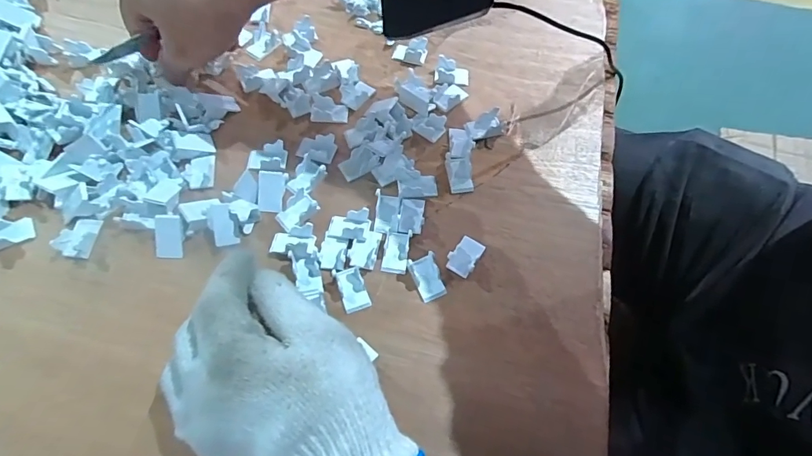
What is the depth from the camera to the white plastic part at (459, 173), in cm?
34.9
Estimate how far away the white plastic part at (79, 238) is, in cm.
30.8
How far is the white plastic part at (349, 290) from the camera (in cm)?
30.4
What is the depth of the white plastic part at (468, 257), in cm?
31.9
